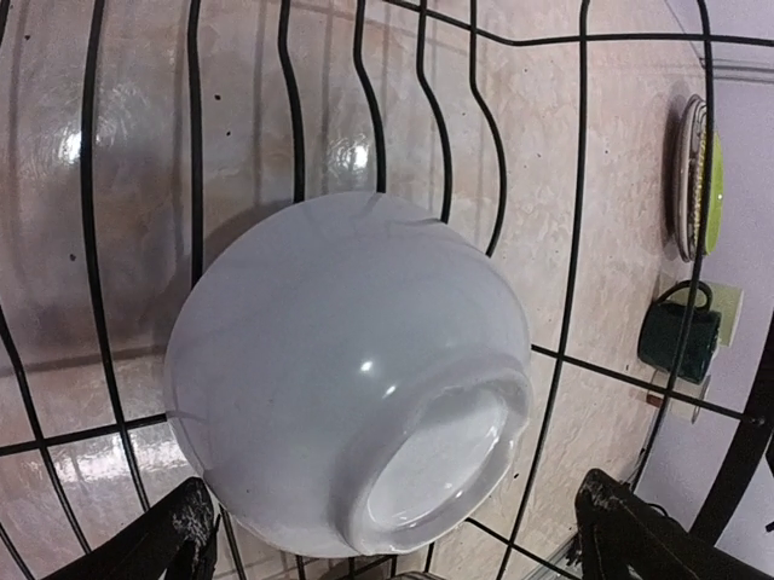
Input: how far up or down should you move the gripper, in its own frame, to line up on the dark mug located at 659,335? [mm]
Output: It's 139 millimetres down.
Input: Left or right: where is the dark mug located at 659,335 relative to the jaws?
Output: I'm going with right.
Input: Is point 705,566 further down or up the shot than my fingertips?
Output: Point 705,566 is further down in the shot.
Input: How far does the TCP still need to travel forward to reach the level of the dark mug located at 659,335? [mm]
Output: 285 millimetres from the fingertips.
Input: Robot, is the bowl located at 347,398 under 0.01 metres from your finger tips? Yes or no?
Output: No
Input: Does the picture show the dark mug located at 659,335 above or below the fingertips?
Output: The dark mug located at 659,335 appears above the fingertips in the picture.
